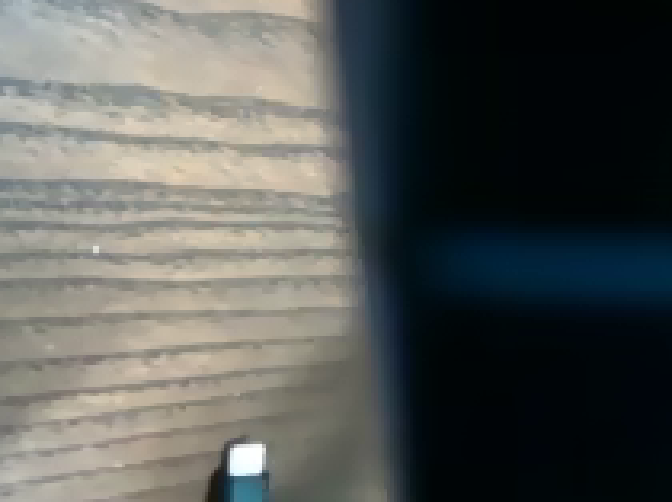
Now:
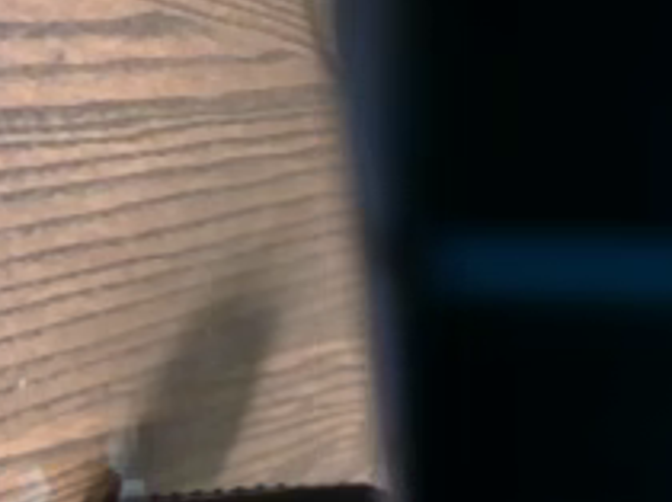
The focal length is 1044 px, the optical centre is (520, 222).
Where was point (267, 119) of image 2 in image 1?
hidden
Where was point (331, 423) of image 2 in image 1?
out of view
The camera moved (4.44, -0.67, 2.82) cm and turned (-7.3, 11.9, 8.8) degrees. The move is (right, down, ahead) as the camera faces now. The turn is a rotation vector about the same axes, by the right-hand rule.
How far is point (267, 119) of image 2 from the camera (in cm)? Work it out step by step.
In image 1: hidden, so can't triangulate
Depth by eye ≈ 37.0 cm
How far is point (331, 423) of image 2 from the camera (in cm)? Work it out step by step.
In image 1: out of view, so can't triangulate
Depth by eye ≈ 49.2 cm
